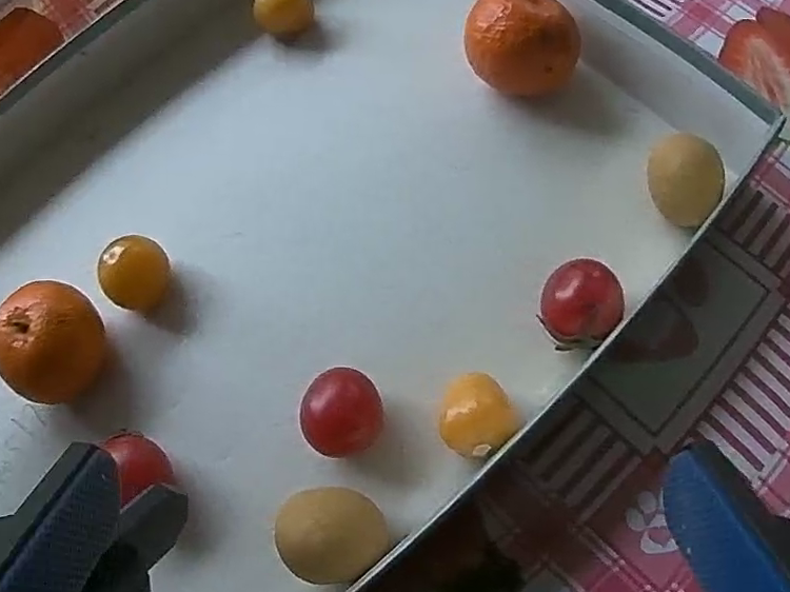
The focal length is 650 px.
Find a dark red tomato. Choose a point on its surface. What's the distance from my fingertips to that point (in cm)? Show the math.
Where the fingertips would meet: at (395, 443), depth ≈ 12.9 cm
Dark red tomato: at (343, 402), depth ≈ 15.9 cm
Forward = object depth - fingertip depth = 15.9 - 12.9 = 3.0 cm
Right of the fingertips ≈ -1.3 cm
Down from the fingertips ≈ -0.2 cm
Total distance = sqrt(forward^2 + right^2 + down^2) = sqrt(3.0^2 + (-1.3)^2 + (-0.2)^2) = 3.3 cm
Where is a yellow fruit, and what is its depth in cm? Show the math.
Location: (478, 417)
Edges: (444, 442), (503, 389)
Size in pixels = sqrt((503 - 444)^2 + (442 - 389)^2) = 79 px
Real size ≈ 2.0 cm
Depth = focal length * real size / size in pixels = 650 * 2.0 / 79 = 16.5 cm
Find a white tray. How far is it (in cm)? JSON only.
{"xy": [338, 194], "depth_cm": 20.6}
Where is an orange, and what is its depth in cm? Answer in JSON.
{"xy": [519, 37], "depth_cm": 19.0}
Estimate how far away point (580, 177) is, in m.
0.20
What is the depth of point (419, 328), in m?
0.18
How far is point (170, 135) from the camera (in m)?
0.23
